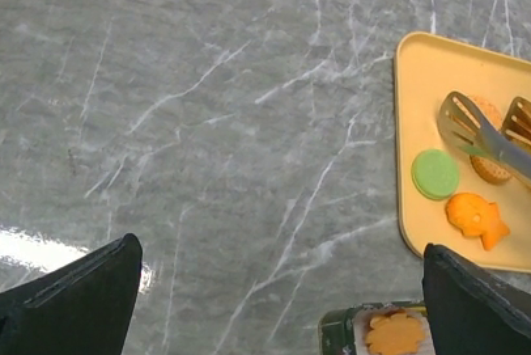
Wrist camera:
Query: If you push the orange cookie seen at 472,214 toward the centre of the photo, on which side of it are you, left or right?
Result: right
Query: With the gripper at the image centre, which of its sides is more likely to bump the yellow tray seen at 434,64, left or right?
Result: right
